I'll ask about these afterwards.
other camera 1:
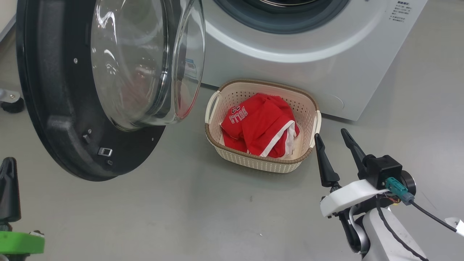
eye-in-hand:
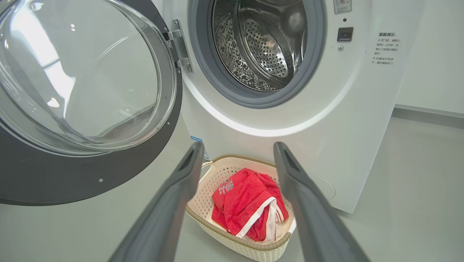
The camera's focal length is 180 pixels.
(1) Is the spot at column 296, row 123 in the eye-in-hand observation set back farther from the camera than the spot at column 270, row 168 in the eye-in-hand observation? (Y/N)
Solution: N.
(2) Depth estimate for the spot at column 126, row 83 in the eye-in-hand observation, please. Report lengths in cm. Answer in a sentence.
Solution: Its depth is about 42.5 cm.
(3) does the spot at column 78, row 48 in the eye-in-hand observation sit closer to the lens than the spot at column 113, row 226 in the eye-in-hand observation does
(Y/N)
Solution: Y.
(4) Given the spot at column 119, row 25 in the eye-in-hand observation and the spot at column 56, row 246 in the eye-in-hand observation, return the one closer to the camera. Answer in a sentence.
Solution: It looks like the spot at column 119, row 25 in the eye-in-hand observation is nearer.
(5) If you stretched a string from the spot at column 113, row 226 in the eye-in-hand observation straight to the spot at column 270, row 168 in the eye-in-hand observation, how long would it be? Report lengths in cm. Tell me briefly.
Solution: Around 57.2 cm.
